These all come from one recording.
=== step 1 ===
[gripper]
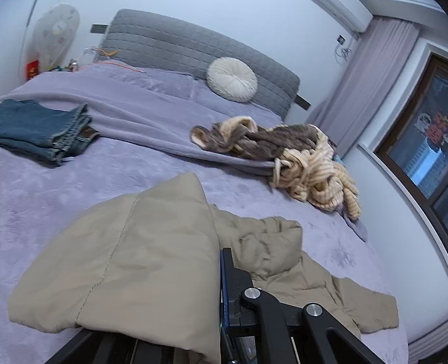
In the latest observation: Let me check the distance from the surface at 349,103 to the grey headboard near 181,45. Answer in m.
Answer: 1.47 m.
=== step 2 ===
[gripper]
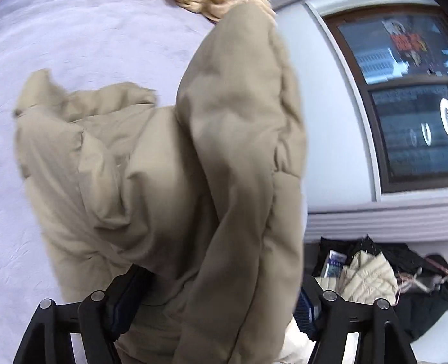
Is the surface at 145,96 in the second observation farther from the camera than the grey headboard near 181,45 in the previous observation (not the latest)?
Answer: Nope.
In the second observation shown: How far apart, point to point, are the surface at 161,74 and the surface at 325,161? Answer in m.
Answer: 1.06 m.
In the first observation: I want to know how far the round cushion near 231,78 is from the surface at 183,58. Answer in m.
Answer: 0.40 m.
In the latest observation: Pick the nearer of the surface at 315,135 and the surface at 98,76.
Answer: The surface at 98,76.
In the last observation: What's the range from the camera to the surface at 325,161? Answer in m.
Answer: 1.10 m.
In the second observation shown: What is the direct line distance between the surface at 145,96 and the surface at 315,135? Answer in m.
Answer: 1.11 m.
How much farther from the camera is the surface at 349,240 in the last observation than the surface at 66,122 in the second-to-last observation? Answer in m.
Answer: 0.60 m.
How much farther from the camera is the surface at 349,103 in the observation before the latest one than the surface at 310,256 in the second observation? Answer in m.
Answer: 0.30 m.
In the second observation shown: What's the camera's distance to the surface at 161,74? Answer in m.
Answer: 0.35 m.
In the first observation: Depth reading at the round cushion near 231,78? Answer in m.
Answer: 1.21 m.
